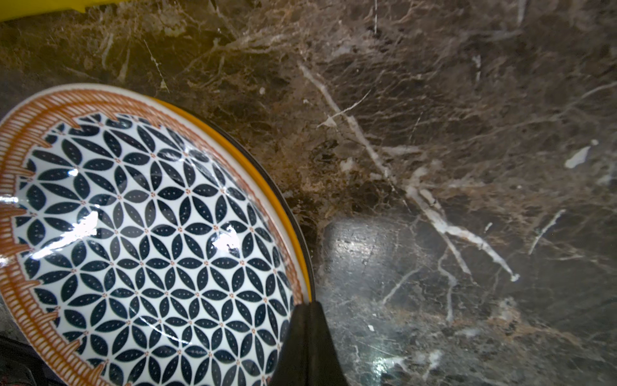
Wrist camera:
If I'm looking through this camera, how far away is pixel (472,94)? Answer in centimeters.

11.1

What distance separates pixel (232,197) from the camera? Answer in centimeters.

12.7

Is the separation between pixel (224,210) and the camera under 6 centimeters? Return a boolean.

False

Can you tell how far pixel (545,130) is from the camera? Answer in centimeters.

10.8

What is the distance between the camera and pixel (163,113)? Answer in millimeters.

90

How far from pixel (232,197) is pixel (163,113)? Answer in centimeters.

5.3

